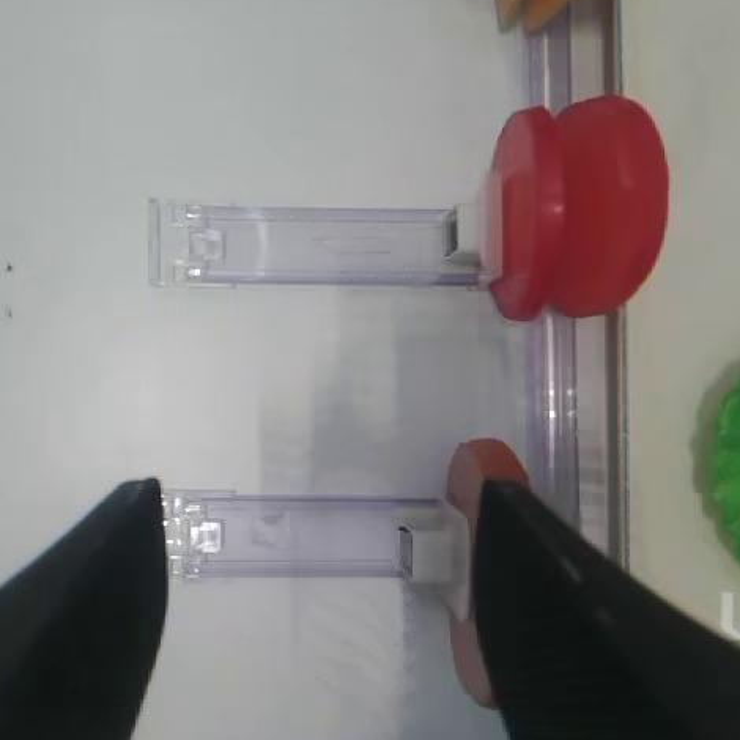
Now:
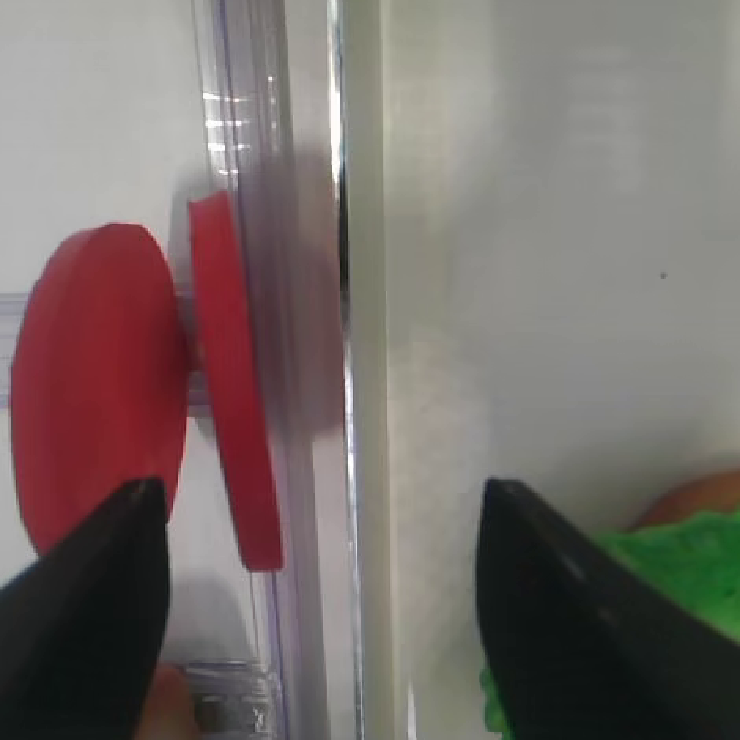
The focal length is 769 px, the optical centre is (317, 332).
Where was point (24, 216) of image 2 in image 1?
[402, 160]
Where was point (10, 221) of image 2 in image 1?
[393, 162]
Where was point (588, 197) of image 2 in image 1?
[730, 164]
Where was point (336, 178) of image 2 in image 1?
hidden
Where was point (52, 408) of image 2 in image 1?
[549, 158]
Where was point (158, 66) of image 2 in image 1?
[495, 82]
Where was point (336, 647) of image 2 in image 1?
[583, 472]
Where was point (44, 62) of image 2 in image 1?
[430, 75]
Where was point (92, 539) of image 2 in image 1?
on the gripper
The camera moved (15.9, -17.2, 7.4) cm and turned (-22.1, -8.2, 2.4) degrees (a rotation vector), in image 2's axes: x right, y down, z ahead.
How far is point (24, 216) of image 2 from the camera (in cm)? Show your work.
Same point in image 1: (402, 160)
Lens distortion: small
With the camera's turn undone = (402, 160) rotated by (22.1, 8.2, -2.4) degrees = (529, -220)
Disparity in x = 529 - 24 = 505 px
Pixels from centre = 529 - 317 = 212 px
Depth = (focal length * move right - pixels from centre * move ahead) / disparity = (769 * 15.9 - 212 * 7.4) / 505 = (12227.1 - 1568.8) / 505 = 10658.3 / 505 = 21.1 cm
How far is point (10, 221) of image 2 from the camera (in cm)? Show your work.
Same point in image 1: (393, 162)
Lens distortion: small
With the camera's turn undone = (393, 162) rotated by (22.1, 8.2, -2.4) degrees = (518, -216)
Disparity in x = 518 - 10 = 508 px
Pixels from centre = 518 - 317 = 201 px
Depth = (focal length * move right - pixels from centre * move ahead) / disparity = (769 * 15.9 - 201 * 7.4) / 508 = (12227.1 - 1487.4) / 508 = 10739.7 / 508 = 21.1 cm
